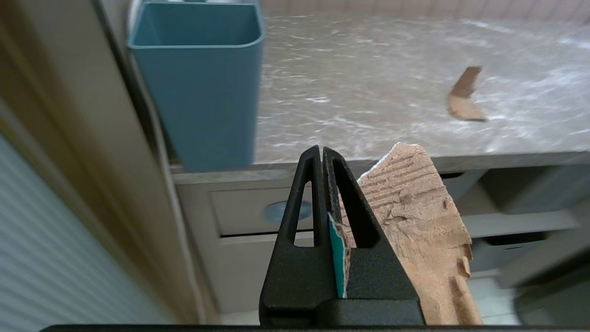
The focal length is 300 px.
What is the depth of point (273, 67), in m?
0.575
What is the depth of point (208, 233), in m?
0.621
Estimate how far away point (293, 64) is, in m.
0.590
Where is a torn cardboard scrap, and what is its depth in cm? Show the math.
Position in the image: (463, 109)
Opposite edges: (463, 72), (468, 119)
Size in the image = sqrt((468 - 463)^2 + (119 - 72)^2) = 47 px
Real size: about 8.4 cm
Distance from the camera = focal length * real size / size in the image = 300 * 8.4 / 47 = 53.6 cm
